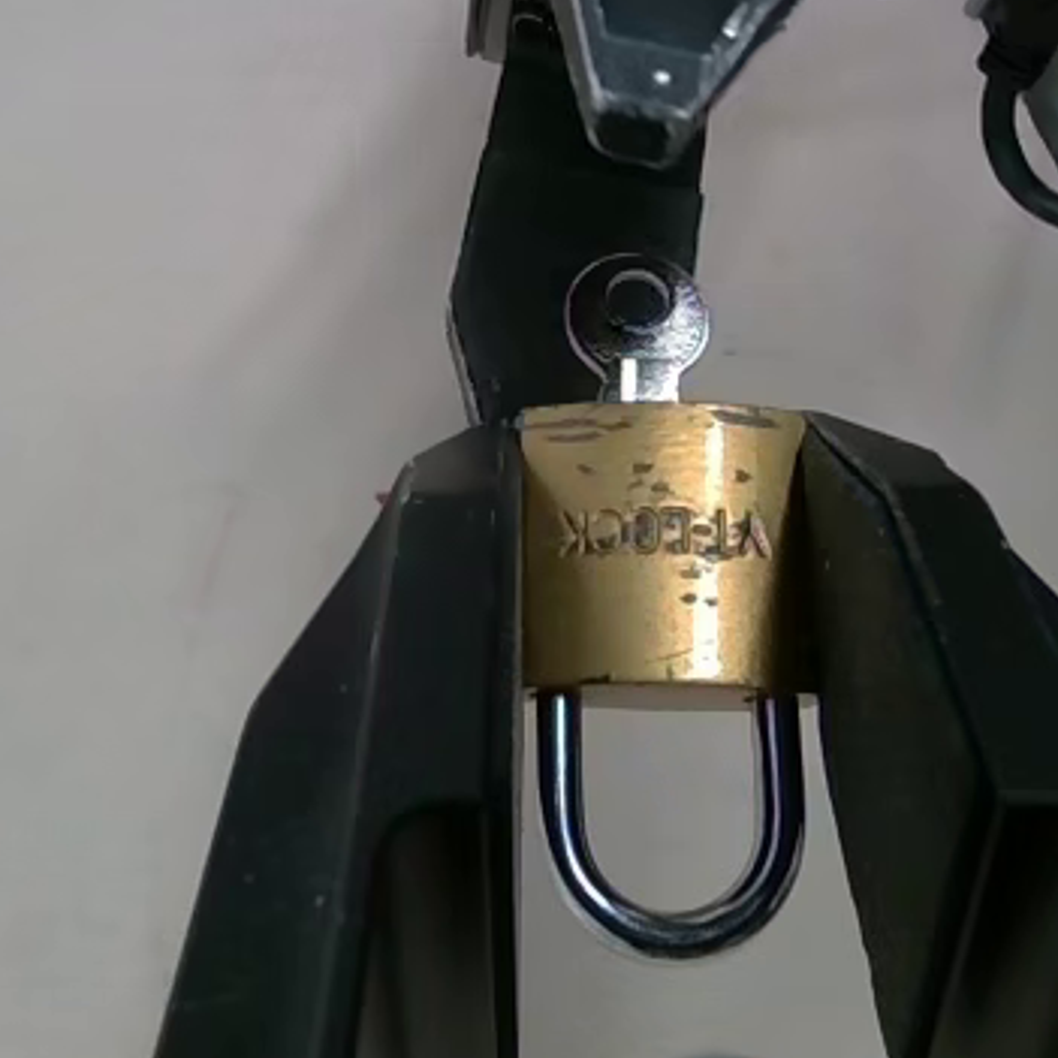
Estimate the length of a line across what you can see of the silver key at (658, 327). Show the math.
True size ≈ 1.4 cm
Opposite edges: (565, 327), (709, 327)
Size in the image = 709 - 565 = 144 px
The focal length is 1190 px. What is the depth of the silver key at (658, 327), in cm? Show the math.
Distance = focal length · true size / size in the image = 1190 · 1.4 / 144 = 11.6 cm
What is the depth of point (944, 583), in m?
0.073
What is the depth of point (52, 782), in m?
0.198
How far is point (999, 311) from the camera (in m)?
0.262
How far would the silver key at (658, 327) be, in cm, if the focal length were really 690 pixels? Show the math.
Distance = focal length · true size / size in the image = 690 · 1.4 / 144 = 6.7 cm
